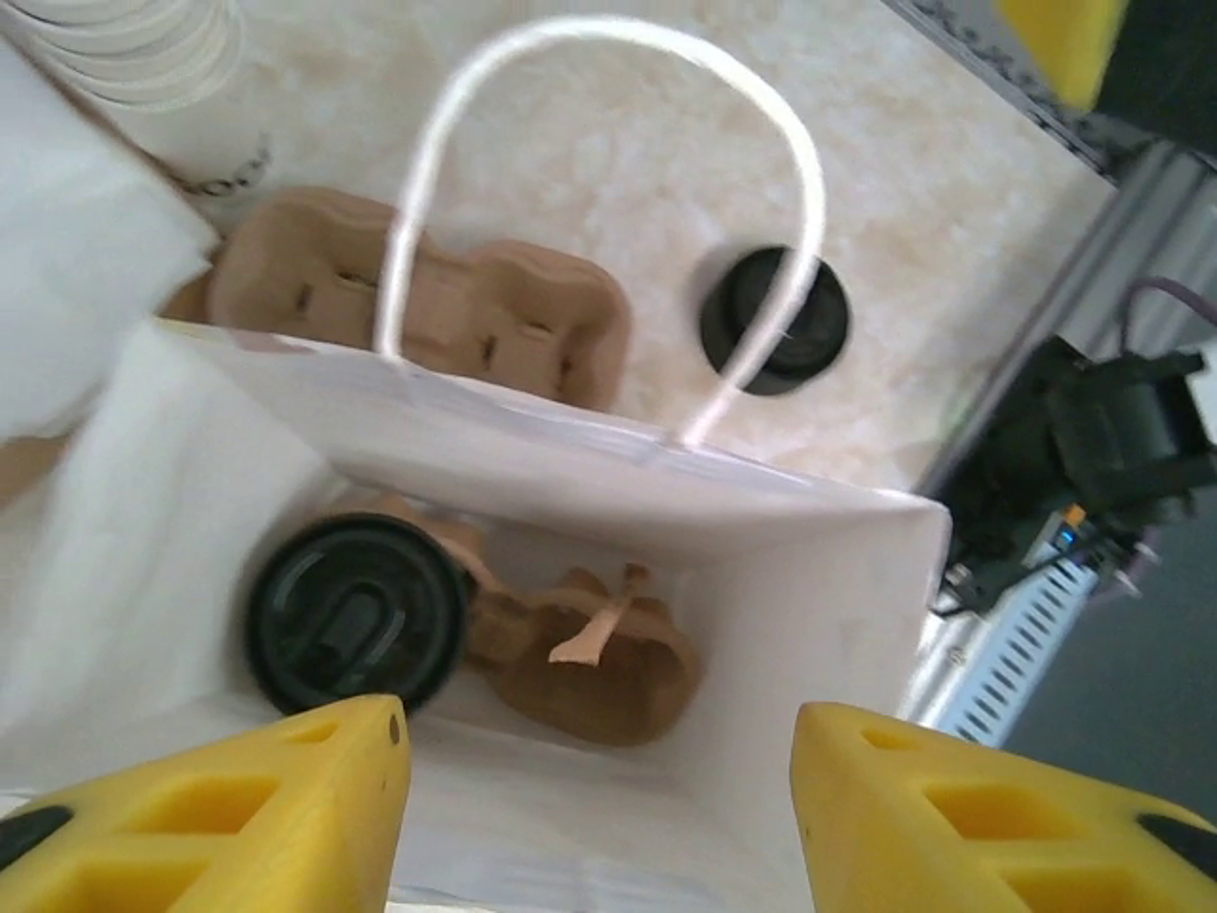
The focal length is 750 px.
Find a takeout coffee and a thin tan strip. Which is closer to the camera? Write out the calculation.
Takeout coffee: pixel (356, 613), depth: about 29.3 cm
Thin tan strip: pixel (603, 621), depth: about 35.5 cm
Compare the depths: 29.3 < 35.5
Closer: takeout coffee
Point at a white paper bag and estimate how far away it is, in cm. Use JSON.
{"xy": [822, 605], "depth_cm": 25.3}
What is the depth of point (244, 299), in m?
0.385
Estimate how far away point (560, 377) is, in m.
0.435
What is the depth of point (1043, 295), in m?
0.535
